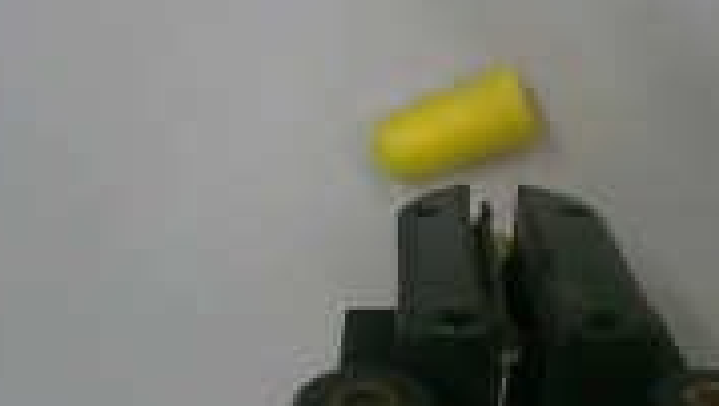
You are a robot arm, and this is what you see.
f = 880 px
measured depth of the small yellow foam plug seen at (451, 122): 13.1 cm
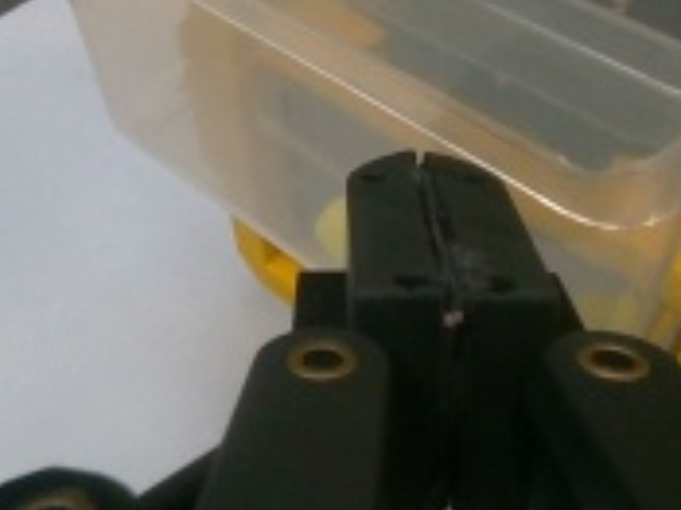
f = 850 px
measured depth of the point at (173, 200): 32.4 cm
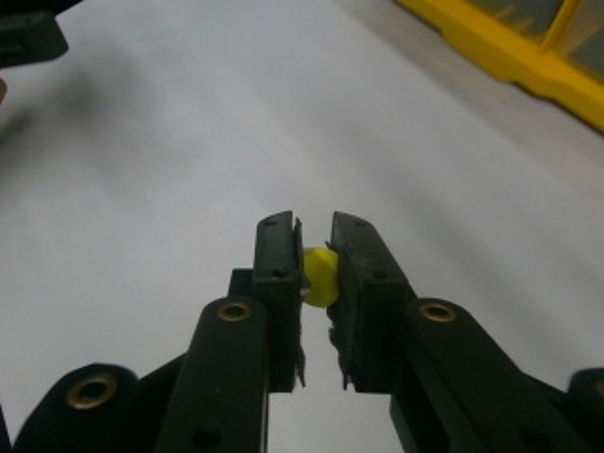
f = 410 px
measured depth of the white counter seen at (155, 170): 28.7 cm
